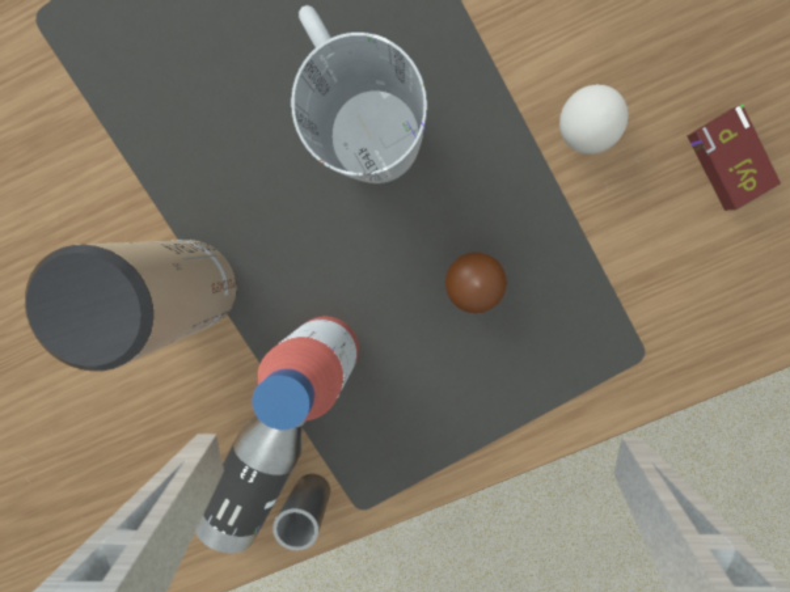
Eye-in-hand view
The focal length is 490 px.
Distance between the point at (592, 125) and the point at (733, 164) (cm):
11 centimetres
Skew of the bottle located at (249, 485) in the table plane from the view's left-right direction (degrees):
62 deg
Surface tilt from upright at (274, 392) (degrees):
90 deg
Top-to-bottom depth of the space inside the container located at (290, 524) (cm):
5 centimetres
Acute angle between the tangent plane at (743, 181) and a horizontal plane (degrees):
0 deg
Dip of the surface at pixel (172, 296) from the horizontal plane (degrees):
90 deg
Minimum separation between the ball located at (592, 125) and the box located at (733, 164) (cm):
5 centimetres
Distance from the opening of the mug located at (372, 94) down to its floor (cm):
9 centimetres
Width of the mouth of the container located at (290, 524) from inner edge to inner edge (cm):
3 centimetres
